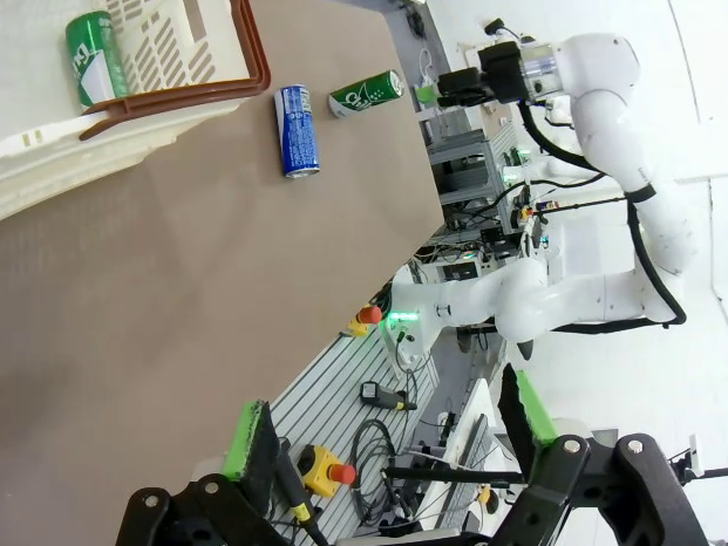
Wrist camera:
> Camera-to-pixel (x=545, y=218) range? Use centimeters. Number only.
312.8
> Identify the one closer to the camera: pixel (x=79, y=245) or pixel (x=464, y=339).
pixel (x=79, y=245)
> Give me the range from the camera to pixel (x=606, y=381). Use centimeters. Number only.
340.0
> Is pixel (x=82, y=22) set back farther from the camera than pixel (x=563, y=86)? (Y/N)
N
